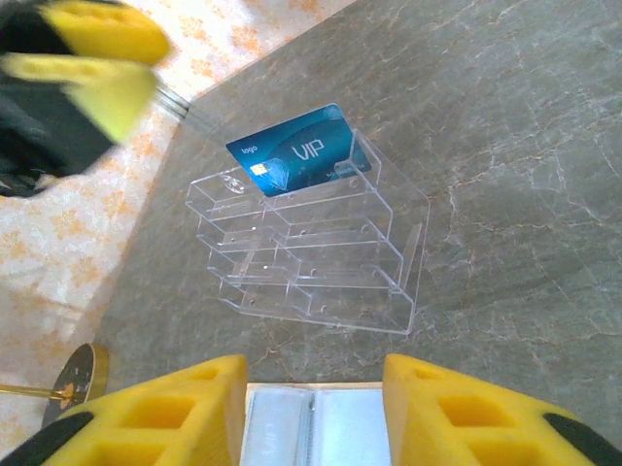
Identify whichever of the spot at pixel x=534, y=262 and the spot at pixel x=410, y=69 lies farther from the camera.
spot at pixel x=410, y=69
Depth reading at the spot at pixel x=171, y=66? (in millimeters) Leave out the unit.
756
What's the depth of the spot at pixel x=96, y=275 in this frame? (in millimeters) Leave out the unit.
731
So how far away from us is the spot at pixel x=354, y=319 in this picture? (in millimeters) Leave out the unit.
293
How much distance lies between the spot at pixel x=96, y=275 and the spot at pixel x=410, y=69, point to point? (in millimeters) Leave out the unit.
676
